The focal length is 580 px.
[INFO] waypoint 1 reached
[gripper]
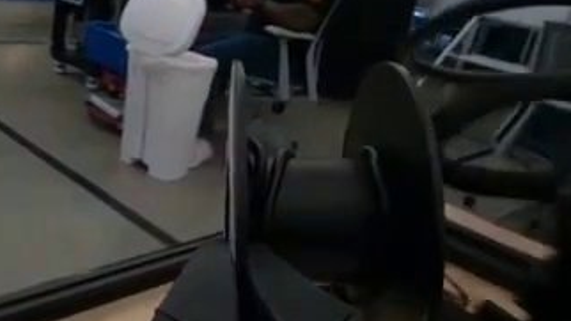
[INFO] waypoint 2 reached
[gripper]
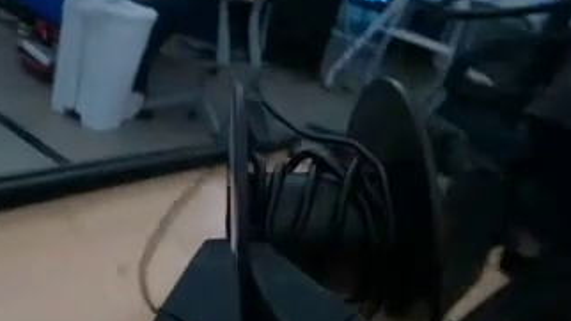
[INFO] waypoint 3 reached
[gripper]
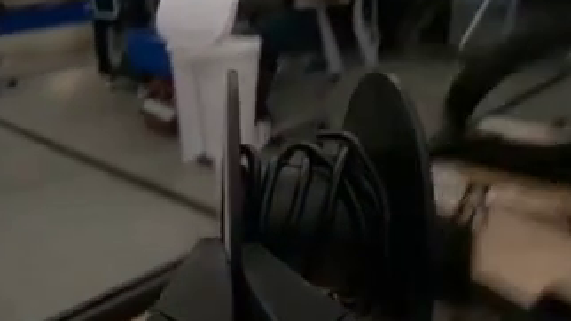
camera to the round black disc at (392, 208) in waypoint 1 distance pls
0.14m
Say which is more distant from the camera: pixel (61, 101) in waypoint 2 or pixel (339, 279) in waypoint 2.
pixel (61, 101) in waypoint 2
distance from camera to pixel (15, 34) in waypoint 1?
4.84m
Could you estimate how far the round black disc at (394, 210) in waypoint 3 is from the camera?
0.13m
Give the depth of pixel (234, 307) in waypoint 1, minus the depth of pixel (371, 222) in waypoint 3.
-0.06m
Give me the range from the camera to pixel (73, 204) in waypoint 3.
2.35m
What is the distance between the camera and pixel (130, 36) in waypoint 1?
2.60m
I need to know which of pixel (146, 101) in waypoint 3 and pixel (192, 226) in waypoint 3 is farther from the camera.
pixel (146, 101) in waypoint 3
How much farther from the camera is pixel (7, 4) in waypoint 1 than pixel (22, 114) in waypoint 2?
2.58m
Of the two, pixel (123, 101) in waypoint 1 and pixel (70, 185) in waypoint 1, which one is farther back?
pixel (123, 101) in waypoint 1
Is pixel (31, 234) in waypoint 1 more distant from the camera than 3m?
nope
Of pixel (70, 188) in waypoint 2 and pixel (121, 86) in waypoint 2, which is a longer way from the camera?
pixel (121, 86) in waypoint 2
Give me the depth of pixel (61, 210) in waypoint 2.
0.40m
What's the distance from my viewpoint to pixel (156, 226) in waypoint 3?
2.19m
